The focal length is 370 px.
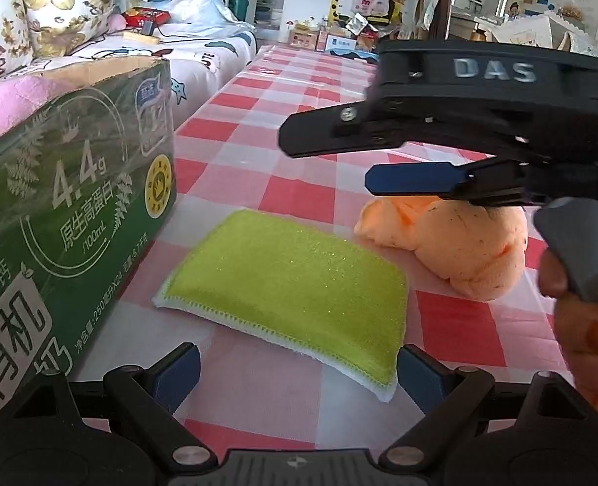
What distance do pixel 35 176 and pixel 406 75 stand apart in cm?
11.3

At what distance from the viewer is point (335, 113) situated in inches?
4.50

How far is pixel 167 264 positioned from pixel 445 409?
0.544ft

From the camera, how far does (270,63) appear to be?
24.77 inches

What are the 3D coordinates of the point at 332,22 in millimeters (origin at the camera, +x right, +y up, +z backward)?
(349, 2325, -3328)

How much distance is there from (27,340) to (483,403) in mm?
144

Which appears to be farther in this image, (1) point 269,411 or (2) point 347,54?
(2) point 347,54

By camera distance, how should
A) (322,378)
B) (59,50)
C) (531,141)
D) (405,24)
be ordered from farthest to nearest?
1. (405,24)
2. (59,50)
3. (322,378)
4. (531,141)

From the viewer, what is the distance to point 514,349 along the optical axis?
7.38 inches

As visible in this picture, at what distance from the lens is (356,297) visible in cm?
19.3

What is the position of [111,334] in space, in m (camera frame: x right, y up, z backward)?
(-0.091, -0.043, -0.156)

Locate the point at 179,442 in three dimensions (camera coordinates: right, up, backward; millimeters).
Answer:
(-24, -39, -61)

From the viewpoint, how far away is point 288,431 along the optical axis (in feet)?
0.45

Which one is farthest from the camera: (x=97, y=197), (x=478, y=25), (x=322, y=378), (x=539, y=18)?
(x=478, y=25)

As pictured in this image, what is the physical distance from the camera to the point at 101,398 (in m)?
0.08

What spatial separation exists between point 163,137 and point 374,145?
0.13 meters

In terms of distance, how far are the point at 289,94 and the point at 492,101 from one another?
1.446 ft

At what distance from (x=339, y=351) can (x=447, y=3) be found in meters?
2.11

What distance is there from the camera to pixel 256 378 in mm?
153

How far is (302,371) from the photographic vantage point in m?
0.16

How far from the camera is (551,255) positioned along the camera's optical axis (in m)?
0.11

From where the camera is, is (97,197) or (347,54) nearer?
(97,197)

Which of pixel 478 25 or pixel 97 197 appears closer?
pixel 97 197
